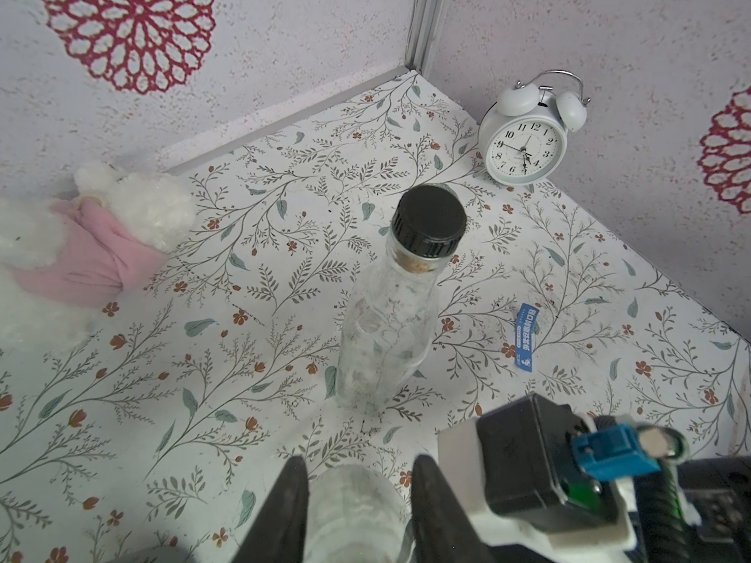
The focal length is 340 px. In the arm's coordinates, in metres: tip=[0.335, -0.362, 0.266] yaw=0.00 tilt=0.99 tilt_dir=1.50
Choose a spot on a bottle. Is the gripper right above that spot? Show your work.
Bottle: at (390, 317)
Spot straight below the gripper: (336, 483)
Gap right in the image ≈ 0.021 m
Gap up in the image ≈ 0.073 m
Image right, in the arm's axes = (cos(yaw), sin(yaw)) = (cos(0.00), sin(0.00)) = (1.000, 0.000)
Image up, in the arm's axes = (-sin(yaw), cos(yaw)) = (0.000, 1.000)
Move = gap right * image right + gap up * image up = 0.021 * (1.000, 0.000) + 0.073 * (0.000, 1.000) = (0.021, 0.073) m
Goal = tip + move = (0.335, -0.362) + (0.021, 0.073) = (0.356, -0.289) m
Length of the move = sqrt(0.021^2 + 0.073^2) = 0.076 m
Lined up (within 0.02 m)? 0.076 >= 0.02, so no
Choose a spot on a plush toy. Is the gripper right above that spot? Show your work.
Plush toy: at (48, 260)
Spot straight below the gripper: (336, 483)
Gap right in the image ≈ -0.234 m
Gap up in the image ≈ 0.142 m
Image right, in the arm's axes = (cos(yaw), sin(yaw)) = (cos(0.00), sin(0.00)) = (1.000, 0.000)
Image up, in the arm's axes = (-sin(yaw), cos(yaw)) = (0.000, 1.000)
Move = gap right * image right + gap up * image up = -0.234 * (1.000, 0.000) + 0.142 * (0.000, 1.000) = (-0.234, 0.142) m
Goal = tip + move = (0.335, -0.362) + (-0.234, 0.142) = (0.101, -0.220) m
Length of the move = sqrt((-0.234)^2 + 0.142^2) = 0.274 m
Lined up (within 0.02 m)? 0.274 >= 0.02, so no
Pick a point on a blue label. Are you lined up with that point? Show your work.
Blue label: at (529, 313)
Spot straight below the gripper: (336, 483)
Gap right in the image ≈ 0.227 m
Gap up in the image ≈ 0.166 m
Image right, in the arm's axes = (cos(yaw), sin(yaw)) = (cos(0.00), sin(0.00)) = (1.000, 0.000)
Image up, in the arm's axes = (-sin(yaw), cos(yaw)) = (0.000, 1.000)
Move = gap right * image right + gap up * image up = 0.227 * (1.000, 0.000) + 0.166 * (0.000, 1.000) = (0.227, 0.166) m
Goal = tip + move = (0.335, -0.362) + (0.227, 0.166) = (0.562, -0.196) m
Length of the move = sqrt(0.227^2 + 0.166^2) = 0.281 m
Lined up (within 0.02 m)? 0.281 >= 0.02, so no
